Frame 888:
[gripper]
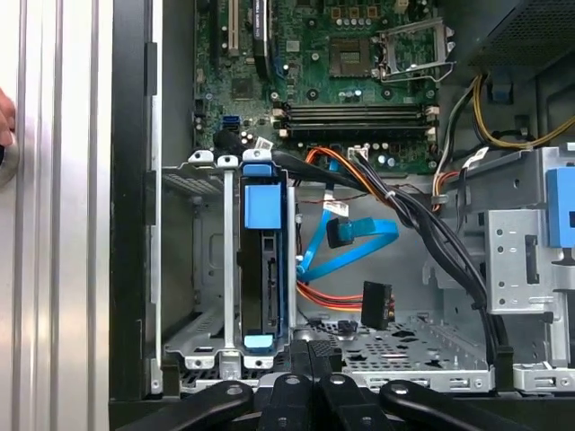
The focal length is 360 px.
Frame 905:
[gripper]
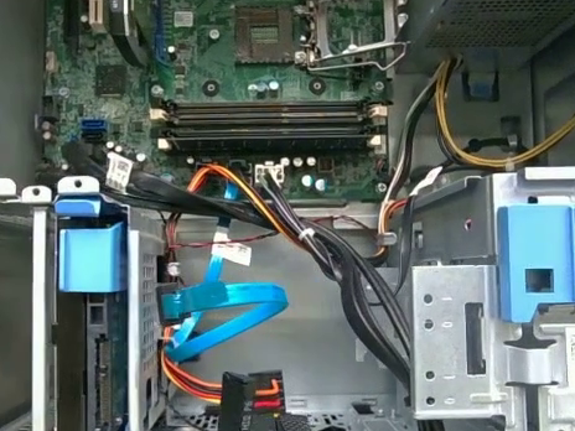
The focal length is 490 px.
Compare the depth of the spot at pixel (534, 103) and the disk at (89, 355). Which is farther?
The spot at pixel (534, 103)
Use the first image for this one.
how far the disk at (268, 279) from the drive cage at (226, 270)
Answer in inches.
1.0 inches
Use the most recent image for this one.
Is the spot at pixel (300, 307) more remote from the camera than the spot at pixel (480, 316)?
Yes
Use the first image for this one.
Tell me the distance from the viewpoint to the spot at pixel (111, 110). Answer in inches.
7.9 inches
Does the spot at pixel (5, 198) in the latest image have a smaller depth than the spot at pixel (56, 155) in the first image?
Yes
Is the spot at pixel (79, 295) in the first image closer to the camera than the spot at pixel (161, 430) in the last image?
No
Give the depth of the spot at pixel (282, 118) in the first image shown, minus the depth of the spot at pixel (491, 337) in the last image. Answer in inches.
5.9 inches
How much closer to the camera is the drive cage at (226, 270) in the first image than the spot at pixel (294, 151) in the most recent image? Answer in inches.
4.9 inches
